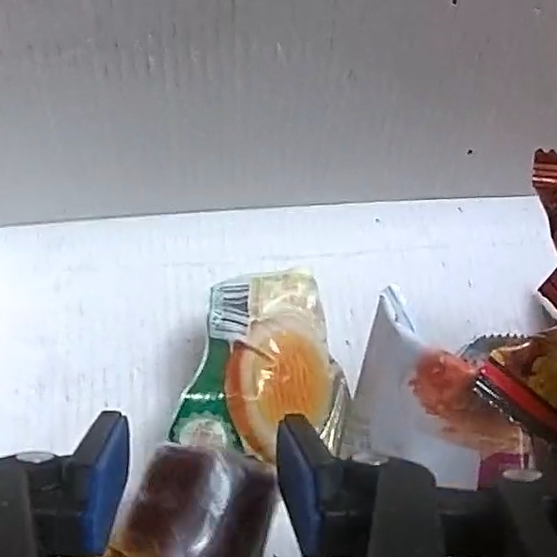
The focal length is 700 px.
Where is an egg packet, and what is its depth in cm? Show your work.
Pixel: (269, 365)
Edges: (207, 348), (344, 379)
Size in pixels = √((344 − 207)² + (379 − 348)²) = 140 px
True size ≈ 4.0 cm
Depth = focal length × true size ÷ size in pixels = 700 × 4.0 ÷ 140 = 20.0 cm
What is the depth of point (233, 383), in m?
0.184
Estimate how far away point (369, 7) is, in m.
0.187
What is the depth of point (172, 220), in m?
0.253
